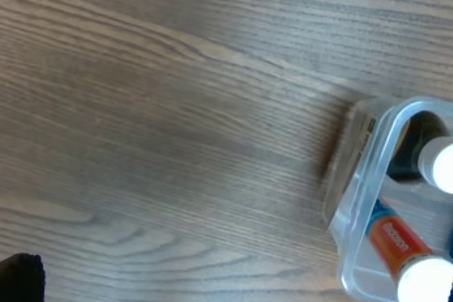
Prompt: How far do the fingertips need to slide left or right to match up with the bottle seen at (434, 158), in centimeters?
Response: Right 10.6cm

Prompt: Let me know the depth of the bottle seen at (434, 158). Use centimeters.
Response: 23.6cm

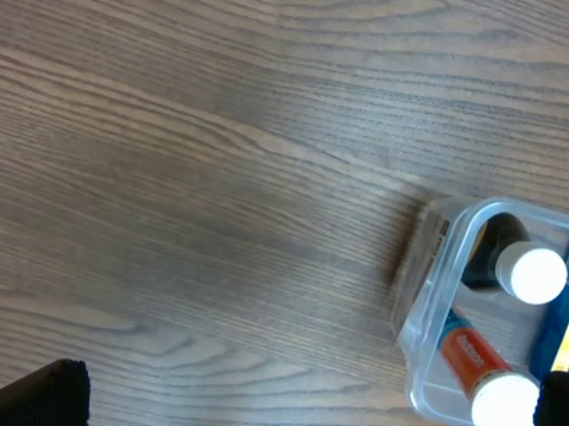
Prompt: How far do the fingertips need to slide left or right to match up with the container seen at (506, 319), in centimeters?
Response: Right 15.3cm

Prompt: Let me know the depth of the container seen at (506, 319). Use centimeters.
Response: 36.6cm

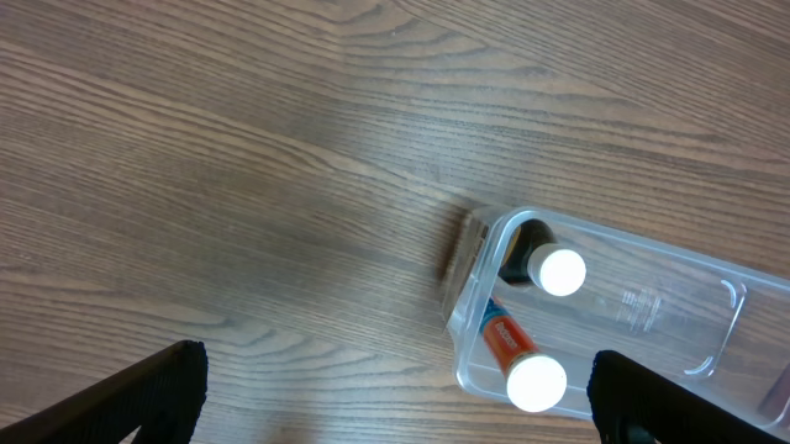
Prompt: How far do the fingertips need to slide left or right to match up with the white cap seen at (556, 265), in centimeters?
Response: Right 9.7cm

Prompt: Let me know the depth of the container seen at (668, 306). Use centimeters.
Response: 38.9cm

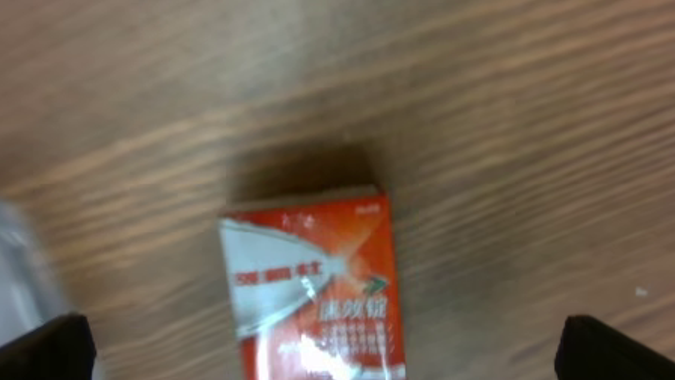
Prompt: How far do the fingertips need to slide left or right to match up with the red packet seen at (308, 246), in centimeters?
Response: Left 0.5cm

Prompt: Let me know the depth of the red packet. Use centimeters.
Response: 20.1cm

